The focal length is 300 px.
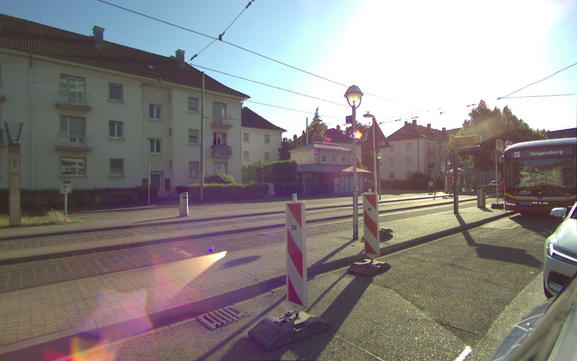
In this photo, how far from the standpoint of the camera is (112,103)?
23499 mm

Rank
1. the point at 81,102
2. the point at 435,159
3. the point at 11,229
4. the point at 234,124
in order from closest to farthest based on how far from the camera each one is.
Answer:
the point at 11,229
the point at 81,102
the point at 234,124
the point at 435,159

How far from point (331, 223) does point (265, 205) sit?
8.94m

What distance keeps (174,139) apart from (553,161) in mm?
25487

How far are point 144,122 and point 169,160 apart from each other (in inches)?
145

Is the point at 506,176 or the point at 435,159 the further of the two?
the point at 435,159

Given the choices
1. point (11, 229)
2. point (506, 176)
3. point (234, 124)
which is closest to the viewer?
point (11, 229)

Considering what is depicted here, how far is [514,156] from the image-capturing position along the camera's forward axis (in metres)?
12.8

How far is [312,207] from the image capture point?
56.9ft

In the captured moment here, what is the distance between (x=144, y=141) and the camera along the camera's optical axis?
25.6m

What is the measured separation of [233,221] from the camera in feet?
39.5

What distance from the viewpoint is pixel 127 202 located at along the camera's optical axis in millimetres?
20595

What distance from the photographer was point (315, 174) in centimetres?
3536

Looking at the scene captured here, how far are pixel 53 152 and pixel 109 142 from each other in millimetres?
3632

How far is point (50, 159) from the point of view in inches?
822

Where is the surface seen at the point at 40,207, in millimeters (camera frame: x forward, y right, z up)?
(17474, -14307, -1696)

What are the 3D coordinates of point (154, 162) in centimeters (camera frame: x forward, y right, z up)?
(2610, -1134, 121)

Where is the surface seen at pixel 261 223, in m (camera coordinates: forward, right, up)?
(10.61, -0.82, -1.57)

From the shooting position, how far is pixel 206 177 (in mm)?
26250

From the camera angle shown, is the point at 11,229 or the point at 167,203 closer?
the point at 11,229

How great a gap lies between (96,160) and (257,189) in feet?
41.9

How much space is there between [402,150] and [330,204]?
5020 cm

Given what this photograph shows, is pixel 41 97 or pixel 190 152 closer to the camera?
pixel 41 97
